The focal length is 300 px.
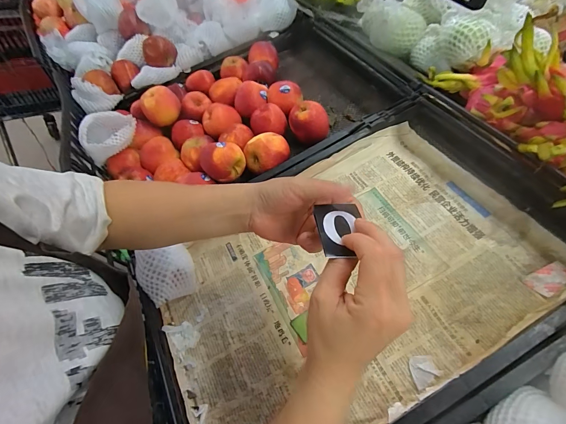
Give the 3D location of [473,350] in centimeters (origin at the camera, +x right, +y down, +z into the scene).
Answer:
(22.9, 16.7, 34.8)

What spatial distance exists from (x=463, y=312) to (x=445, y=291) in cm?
3.2

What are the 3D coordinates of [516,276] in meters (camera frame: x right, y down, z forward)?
(0.311, 0.086, 0.387)

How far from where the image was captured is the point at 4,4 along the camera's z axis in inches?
46.61

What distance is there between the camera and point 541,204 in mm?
430

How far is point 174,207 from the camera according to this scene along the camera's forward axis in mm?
338

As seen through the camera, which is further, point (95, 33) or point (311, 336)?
point (95, 33)

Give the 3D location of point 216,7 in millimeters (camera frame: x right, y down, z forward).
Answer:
(-160, -493, 749)

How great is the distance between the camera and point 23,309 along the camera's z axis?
0.661 feet

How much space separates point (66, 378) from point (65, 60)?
0.903 metres

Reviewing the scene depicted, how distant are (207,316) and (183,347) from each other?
52 millimetres

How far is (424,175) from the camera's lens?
50.7 cm

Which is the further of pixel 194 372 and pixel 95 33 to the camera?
pixel 95 33

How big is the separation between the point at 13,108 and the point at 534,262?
85.44 inches

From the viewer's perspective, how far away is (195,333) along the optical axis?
446 mm

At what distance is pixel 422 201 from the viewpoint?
0.483 meters

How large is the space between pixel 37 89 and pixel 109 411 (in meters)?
1.866

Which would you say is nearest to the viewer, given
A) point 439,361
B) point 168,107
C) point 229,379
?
point 439,361

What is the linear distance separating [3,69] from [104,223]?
5.365ft

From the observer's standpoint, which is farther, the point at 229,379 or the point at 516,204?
the point at 516,204

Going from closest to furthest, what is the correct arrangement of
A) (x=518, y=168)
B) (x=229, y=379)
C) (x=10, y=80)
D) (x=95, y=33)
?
(x=229, y=379), (x=518, y=168), (x=95, y=33), (x=10, y=80)

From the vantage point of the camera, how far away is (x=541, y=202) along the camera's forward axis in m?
0.430

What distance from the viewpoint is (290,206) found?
0.290 meters
